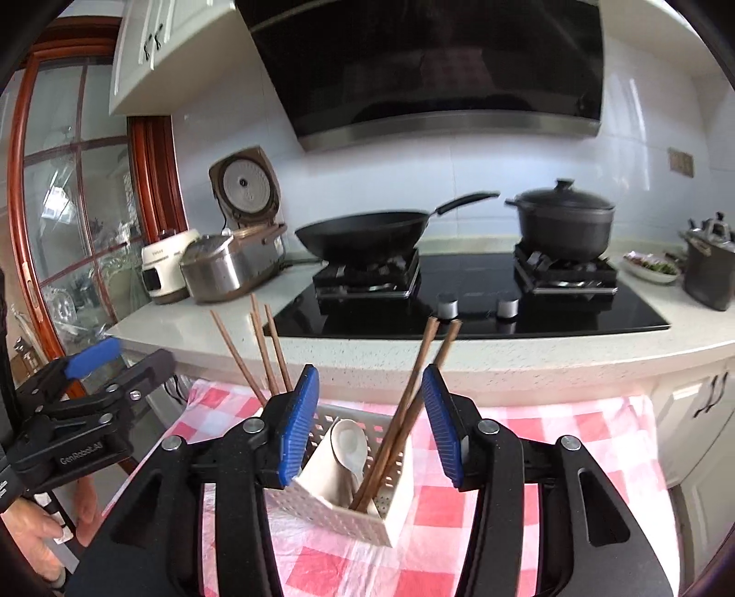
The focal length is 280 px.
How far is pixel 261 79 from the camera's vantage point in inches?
29.38

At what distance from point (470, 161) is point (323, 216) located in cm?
52.0

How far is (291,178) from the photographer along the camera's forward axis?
0.910m

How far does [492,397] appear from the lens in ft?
1.226

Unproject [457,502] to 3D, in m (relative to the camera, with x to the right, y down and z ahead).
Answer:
(0.104, 0.233, 0.261)

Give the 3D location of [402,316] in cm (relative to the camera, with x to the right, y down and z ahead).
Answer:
(6.0, 2.2, 50.5)

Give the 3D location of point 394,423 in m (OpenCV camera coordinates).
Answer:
(0.021, 0.096, 0.214)

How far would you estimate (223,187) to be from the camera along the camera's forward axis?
85.8 centimetres

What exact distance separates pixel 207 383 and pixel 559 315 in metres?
0.729

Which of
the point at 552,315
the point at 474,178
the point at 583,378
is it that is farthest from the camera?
the point at 474,178

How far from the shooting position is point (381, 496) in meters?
0.277

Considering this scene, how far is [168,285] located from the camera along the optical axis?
790 mm

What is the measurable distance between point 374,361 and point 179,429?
0.402m

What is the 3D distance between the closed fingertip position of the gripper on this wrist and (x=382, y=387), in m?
0.278

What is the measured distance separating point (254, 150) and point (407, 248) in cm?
59.1

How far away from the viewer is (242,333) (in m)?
0.541

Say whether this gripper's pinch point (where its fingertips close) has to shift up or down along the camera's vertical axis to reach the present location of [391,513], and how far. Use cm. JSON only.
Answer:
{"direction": "down", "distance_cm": 13.7}

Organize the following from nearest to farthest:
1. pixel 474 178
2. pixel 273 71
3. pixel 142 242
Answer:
pixel 273 71, pixel 474 178, pixel 142 242

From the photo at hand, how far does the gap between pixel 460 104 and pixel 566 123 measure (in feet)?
1.027

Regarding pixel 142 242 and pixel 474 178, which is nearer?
pixel 474 178

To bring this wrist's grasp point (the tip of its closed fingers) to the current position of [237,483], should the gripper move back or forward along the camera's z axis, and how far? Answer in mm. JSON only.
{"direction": "back", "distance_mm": 71}

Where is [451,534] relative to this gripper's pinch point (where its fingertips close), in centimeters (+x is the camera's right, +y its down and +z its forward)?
(8.8, 21.5, 9.5)

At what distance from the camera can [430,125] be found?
649 mm

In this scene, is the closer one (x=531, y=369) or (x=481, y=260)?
(x=531, y=369)

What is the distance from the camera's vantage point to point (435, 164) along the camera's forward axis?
0.775m

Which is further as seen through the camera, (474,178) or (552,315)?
(474,178)

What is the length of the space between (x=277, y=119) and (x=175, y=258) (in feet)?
1.967
